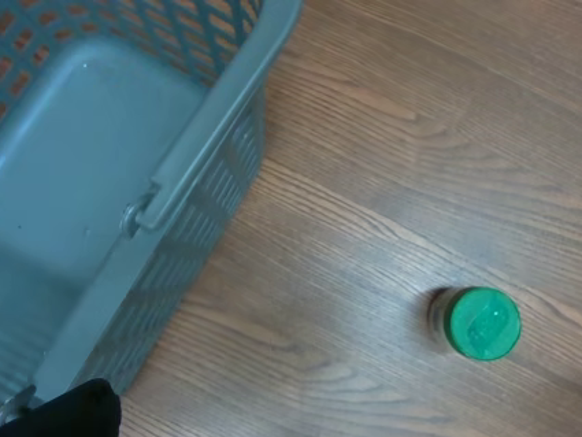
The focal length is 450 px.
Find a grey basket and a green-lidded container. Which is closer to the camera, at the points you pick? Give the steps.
Grey basket: pixel (92, 96), depth ≈ 46.9 cm
Green-lidded container: pixel (473, 313), depth ≈ 39.4 cm
Comparison: 39.4 < 46.9
Closer to the camera: green-lidded container
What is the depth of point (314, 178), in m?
0.481
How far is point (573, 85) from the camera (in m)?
0.518
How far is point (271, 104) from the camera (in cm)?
48.5
